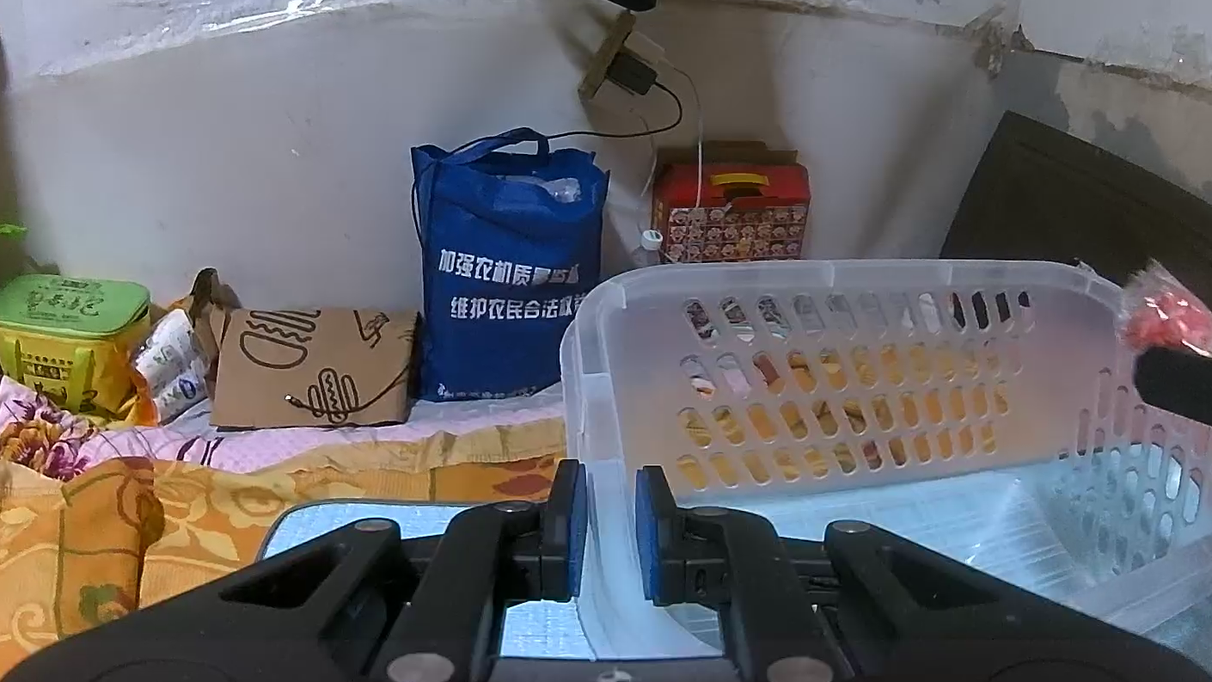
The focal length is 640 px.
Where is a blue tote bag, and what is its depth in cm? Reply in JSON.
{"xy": [511, 285], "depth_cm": 81.4}
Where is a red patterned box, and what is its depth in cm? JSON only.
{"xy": [734, 224], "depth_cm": 98.7}
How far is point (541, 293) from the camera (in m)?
0.83
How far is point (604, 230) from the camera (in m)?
0.99
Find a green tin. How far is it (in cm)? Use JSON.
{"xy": [66, 327], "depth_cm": 64.3}
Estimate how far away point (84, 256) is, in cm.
73.7
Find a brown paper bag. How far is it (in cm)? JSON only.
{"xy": [313, 366], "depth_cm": 85.0}
